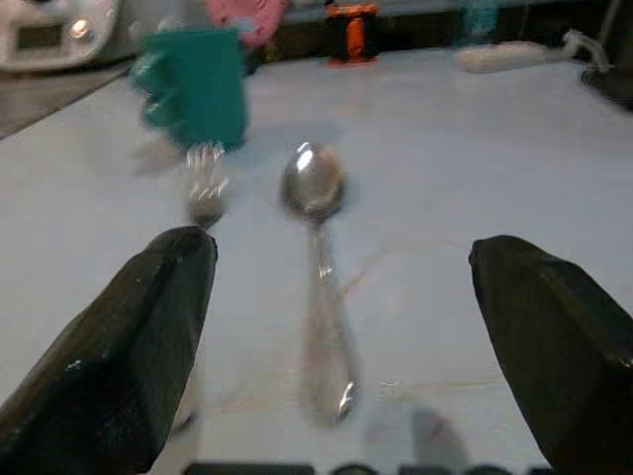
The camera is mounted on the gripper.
What's the depth to the spot at x=189, y=142 in millimeters? Return JSON.
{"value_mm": 319}
At what distance from the camera does the spot at x=89, y=102 appear in millimeters? Return JSON.
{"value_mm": 569}
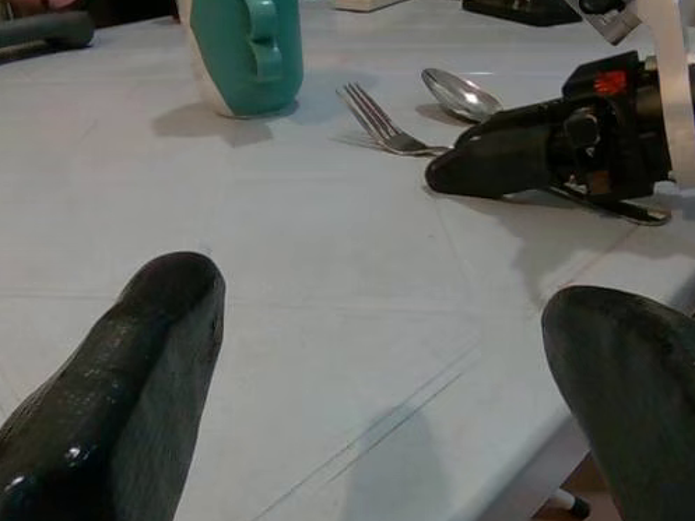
What's the depth to the spot at x=648, y=94 in millimeters? Return JSON.
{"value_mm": 228}
At what distance from the camera does the spot at x=195, y=242 appear in millimeters? Return JSON.
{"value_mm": 256}
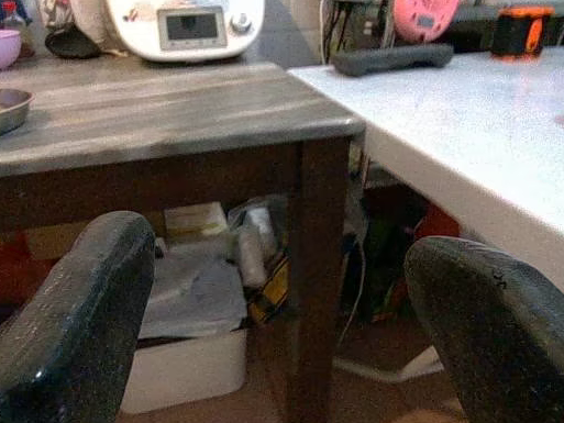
What's the depth to the spot at x=540, y=33 in millimeters? Return JSON.
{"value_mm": 814}
At what distance from the camera does the spot at x=230, y=237 appear in millimeters? Return JSON.
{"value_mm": 1100}
